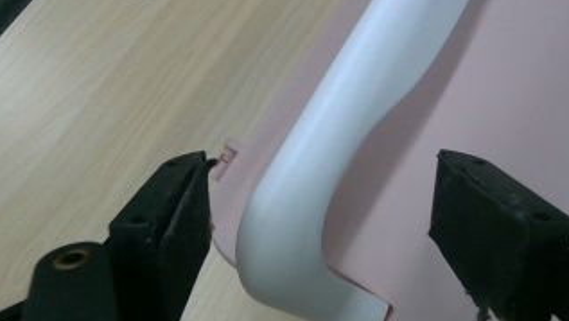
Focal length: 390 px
**Question:** Measure the straight-line distance from the white handle @ 361,104 to the point at 530,58.
**Answer:** roughly 10.8 centimetres

**Question:** Measure the straight-line distance from the point at 372,101 to the point at 460,78.
**Answer:** roughly 7.8 centimetres

**Question:** Measure the straight-line distance from the point at 126,72 to the point at 397,122.
**Answer:** roughly 27.3 centimetres

**Question:** Measure the straight-line distance from the point at 417,217 to the point at 112,180.
**Answer:** roughly 26.0 centimetres

**Question:** The white handle @ 361,104 is how far from the camera?
**Answer:** roughly 10.3 centimetres

